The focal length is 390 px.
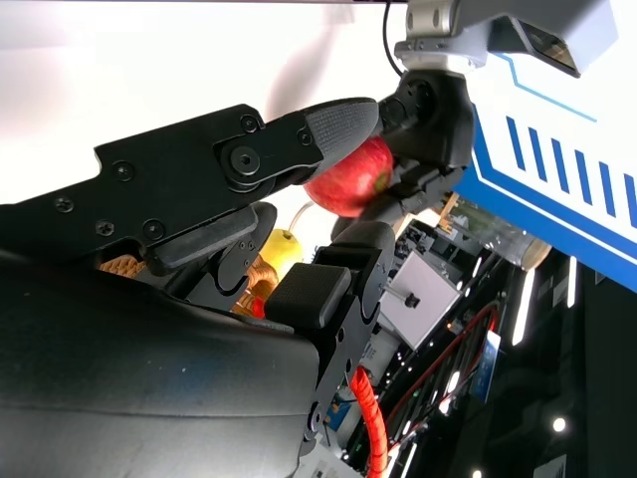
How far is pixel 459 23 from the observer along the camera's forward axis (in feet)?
0.94

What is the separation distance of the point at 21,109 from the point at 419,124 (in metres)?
0.28

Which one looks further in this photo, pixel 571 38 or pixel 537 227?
pixel 537 227

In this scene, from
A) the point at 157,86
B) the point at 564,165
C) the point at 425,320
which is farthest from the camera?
the point at 425,320

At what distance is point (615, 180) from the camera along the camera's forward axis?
100.0cm

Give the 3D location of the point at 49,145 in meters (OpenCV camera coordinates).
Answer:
(-0.138, -0.049, 0.197)

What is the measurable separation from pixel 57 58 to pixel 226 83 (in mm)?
128

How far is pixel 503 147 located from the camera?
3.686 ft

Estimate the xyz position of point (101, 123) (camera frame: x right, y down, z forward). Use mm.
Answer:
(-123, -66, 217)

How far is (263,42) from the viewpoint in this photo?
309 millimetres

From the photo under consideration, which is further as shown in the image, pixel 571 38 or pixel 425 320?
pixel 425 320

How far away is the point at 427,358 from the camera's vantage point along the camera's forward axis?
530.5 centimetres

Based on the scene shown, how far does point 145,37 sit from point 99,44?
0.096ft

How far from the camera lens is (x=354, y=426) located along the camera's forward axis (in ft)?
16.62

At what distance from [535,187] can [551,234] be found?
0.528ft

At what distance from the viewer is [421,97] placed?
0.33 meters

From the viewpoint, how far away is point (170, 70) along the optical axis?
0.795 ft

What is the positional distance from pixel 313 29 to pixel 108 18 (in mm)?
214

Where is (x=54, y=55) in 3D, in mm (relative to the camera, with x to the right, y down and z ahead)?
(-123, -86, 179)

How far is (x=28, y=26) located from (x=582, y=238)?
1.32m

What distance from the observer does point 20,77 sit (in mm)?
171

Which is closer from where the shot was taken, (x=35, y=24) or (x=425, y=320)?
(x=35, y=24)

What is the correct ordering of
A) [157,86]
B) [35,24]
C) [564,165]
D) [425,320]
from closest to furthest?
[35,24], [157,86], [564,165], [425,320]
